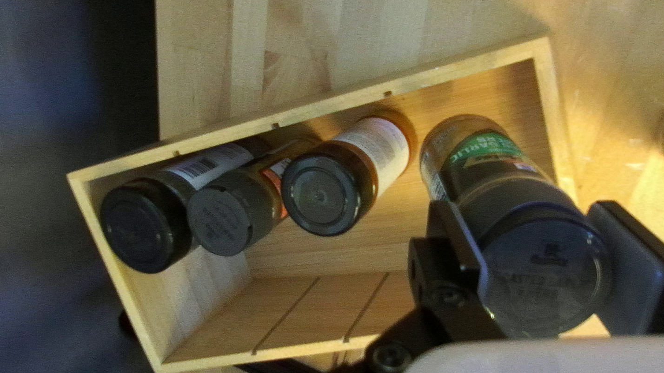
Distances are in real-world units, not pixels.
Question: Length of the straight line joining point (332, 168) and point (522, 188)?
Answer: 10 centimeters.

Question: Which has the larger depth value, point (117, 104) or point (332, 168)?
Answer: Point (117, 104).

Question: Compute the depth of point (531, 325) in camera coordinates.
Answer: 14 centimeters.

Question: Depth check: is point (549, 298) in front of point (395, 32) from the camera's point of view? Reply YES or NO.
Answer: YES.

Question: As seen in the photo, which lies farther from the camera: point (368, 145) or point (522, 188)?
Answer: Point (368, 145).

